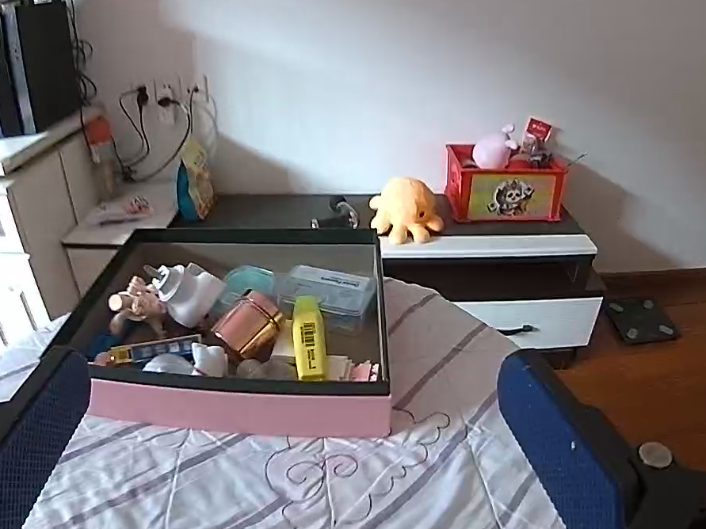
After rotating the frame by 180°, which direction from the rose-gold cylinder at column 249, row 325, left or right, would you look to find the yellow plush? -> Left.
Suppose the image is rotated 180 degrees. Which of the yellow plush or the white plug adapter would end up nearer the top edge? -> The white plug adapter.
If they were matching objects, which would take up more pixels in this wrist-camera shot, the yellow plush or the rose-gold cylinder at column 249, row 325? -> The rose-gold cylinder.
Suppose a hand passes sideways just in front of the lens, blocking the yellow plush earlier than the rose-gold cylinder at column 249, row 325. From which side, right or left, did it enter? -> Right.
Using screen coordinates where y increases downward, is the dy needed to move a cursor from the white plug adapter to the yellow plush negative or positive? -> Negative.
